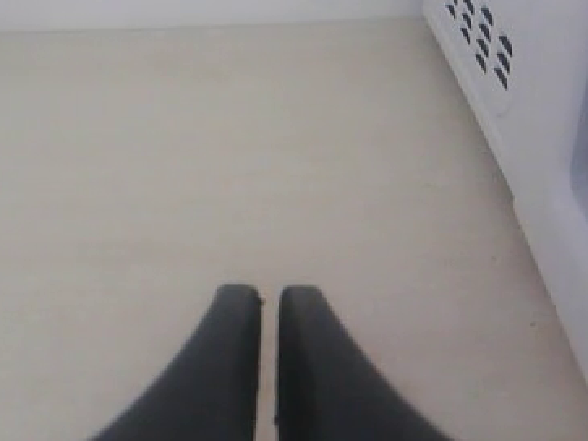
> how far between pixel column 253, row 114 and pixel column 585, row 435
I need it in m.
0.296 meters.
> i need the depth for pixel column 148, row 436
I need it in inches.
3.0 inches.
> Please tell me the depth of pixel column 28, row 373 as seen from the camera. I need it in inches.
14.2 inches.
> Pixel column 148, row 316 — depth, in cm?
38.5 centimeters.
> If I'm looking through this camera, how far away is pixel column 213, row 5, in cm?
64.0 centimeters.
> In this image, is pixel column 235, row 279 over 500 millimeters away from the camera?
No.
